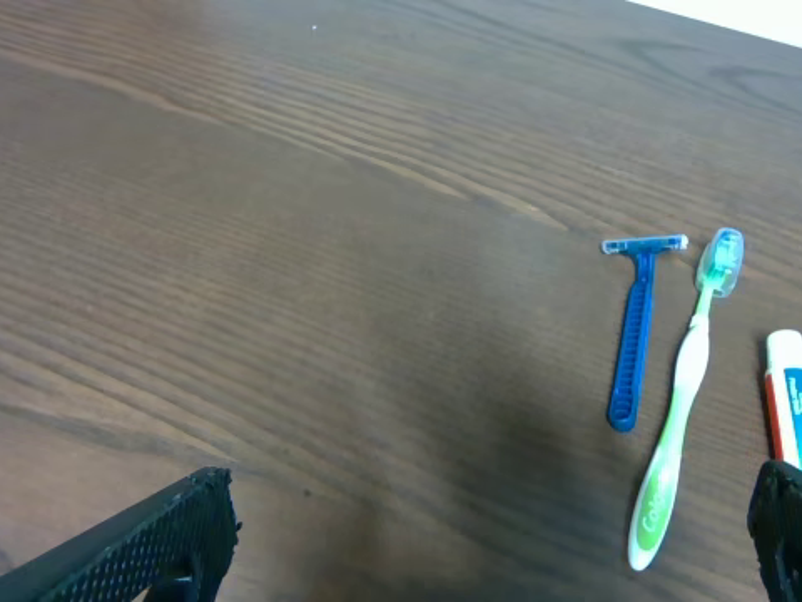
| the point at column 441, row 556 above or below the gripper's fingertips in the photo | below |
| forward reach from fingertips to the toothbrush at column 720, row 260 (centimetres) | 19 |
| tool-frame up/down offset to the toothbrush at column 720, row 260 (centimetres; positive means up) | -3 |
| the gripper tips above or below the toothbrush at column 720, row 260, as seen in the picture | below |
